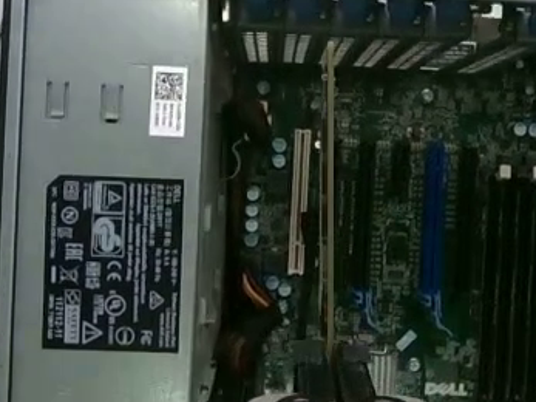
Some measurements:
Width-wise, the power supply label comes in at 2.0 in.
